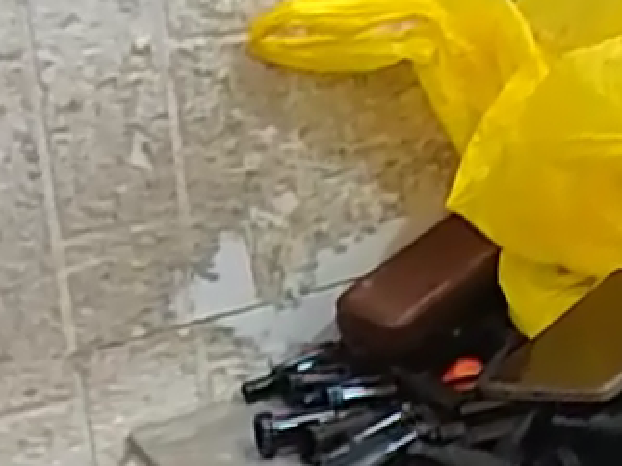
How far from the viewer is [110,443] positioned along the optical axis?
29.06 inches

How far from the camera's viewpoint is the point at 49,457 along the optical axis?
721 mm

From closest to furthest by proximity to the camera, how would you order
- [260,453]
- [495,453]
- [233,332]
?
1. [495,453]
2. [260,453]
3. [233,332]

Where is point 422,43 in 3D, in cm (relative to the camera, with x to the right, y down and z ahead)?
(6.8, -11.5, 71.8)

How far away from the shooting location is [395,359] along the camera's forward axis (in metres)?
0.725

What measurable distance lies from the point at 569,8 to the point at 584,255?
0.154 metres

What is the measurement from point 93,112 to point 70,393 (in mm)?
170

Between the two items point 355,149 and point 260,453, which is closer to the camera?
point 260,453

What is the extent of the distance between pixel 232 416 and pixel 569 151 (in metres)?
0.295

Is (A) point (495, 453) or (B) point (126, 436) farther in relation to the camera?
(B) point (126, 436)

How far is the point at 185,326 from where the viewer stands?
2.443 feet

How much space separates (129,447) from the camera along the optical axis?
73.6cm

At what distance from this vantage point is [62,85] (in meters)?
0.682

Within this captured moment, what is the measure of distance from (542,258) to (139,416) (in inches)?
10.66

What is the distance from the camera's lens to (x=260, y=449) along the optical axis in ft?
2.233

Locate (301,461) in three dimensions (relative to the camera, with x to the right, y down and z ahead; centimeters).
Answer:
(-0.5, 13.1, 67.6)

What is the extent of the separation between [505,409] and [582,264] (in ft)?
0.479

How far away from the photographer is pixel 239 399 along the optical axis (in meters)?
0.764

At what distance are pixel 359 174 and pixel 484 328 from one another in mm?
131

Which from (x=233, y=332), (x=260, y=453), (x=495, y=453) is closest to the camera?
(x=495, y=453)

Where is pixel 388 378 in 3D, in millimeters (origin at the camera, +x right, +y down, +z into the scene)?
(47, 89, 716)

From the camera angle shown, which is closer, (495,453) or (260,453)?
(495,453)

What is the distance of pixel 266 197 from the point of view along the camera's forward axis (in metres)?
0.747
